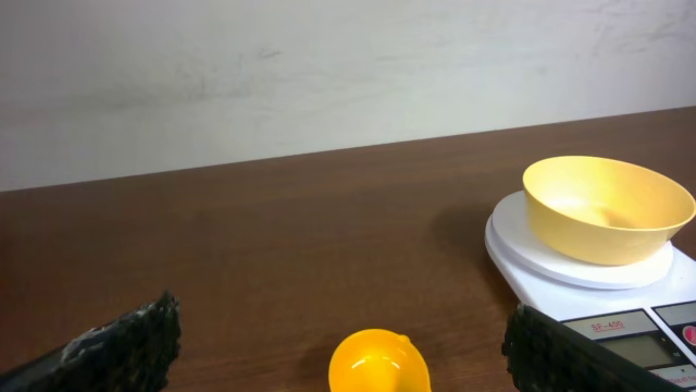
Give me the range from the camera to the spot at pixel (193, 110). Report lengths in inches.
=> I'd say 22.3 in.
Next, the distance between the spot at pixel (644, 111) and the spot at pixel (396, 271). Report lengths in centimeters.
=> I'd say 62.3 cm.
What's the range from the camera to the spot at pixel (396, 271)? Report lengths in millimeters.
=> 350 mm.
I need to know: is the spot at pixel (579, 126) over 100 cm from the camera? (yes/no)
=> no
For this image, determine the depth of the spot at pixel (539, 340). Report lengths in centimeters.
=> I'd say 8.4 cm.
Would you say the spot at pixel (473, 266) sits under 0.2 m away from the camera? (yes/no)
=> no
